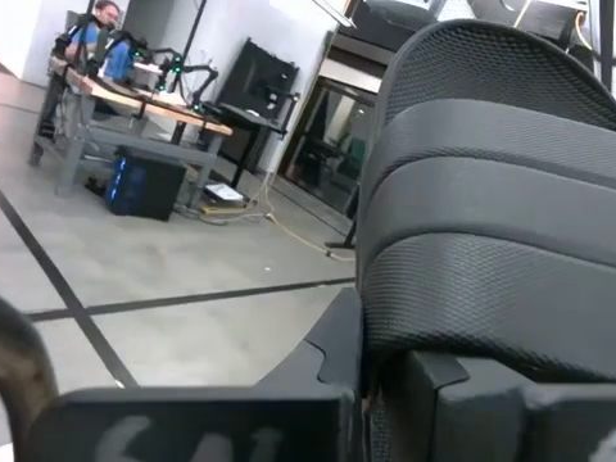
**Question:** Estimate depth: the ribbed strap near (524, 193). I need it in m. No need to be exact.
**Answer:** 0.1 m

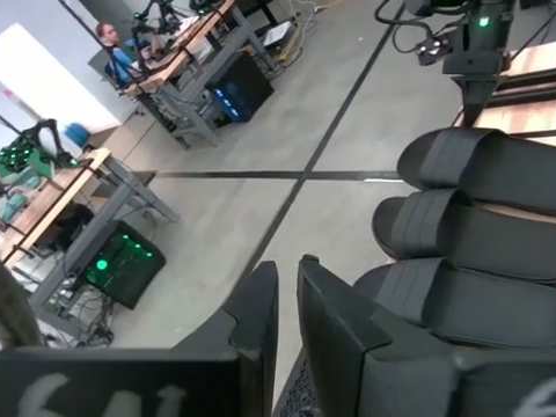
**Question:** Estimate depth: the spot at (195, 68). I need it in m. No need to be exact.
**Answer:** 3.6 m

